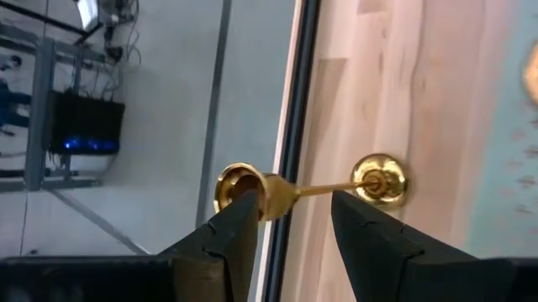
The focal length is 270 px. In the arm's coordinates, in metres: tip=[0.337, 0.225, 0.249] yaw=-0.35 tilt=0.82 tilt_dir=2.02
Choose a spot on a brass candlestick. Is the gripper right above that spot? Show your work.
Brass candlestick: at (378, 184)
Going straight down, the gripper lands at: (414, 203)
Offset right in the image ≈ -0.032 m
Offset up in the image ≈ 0.023 m
Image right, in the arm's axes = (cos(yaw), sin(yaw)) = (cos(-0.35), sin(-0.35)) = (0.939, -0.343)
Image up, in the arm's axes = (-sin(yaw), cos(yaw)) = (0.343, 0.939)
Move = offset right × image right + offset up × image up = -0.032 × (0.939, -0.343) + 0.023 × (0.343, 0.939) = (-0.022, 0.033) m
Goal = tip + move = (0.337, 0.225) + (-0.022, 0.033) = (0.315, 0.258) m
Distance to move = √((-0.022)² + 0.033²) = 0.040 m
Lined up (within 0.02 m)? 0.040 ≥ 0.02, so no
